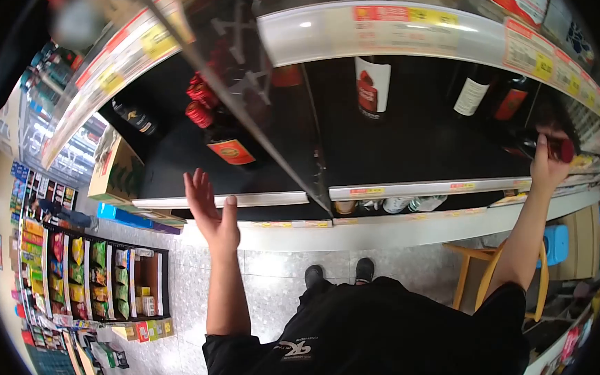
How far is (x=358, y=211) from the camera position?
0.618 m

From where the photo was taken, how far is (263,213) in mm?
661

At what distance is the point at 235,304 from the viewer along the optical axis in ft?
1.085

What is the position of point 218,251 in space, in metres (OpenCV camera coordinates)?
(-0.135, 0.107, 0.323)

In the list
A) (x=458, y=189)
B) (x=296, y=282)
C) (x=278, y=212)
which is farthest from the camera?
(x=296, y=282)

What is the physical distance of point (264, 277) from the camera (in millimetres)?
1444

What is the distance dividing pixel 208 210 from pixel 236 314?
0.198 m

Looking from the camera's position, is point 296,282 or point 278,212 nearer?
point 278,212

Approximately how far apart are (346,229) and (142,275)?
2041 millimetres

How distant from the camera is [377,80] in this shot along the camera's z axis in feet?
0.924

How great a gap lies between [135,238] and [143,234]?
17.3 cm

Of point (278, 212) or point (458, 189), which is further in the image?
point (278, 212)

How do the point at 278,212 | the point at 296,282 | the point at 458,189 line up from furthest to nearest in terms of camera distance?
the point at 296,282, the point at 278,212, the point at 458,189

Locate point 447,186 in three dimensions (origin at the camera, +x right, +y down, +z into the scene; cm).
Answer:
(28.3, -0.3, 33.7)

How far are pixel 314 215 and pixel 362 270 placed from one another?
2.843 ft

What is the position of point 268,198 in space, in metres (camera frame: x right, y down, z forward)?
(-0.062, 0.023, 0.417)

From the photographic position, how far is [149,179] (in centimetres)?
52.4

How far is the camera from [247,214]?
2.207 feet

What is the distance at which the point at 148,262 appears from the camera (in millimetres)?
1557

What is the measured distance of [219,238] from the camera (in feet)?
1.029

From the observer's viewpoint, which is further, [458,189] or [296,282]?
[296,282]

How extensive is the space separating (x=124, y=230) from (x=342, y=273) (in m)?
2.600

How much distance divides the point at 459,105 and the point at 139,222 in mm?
1151
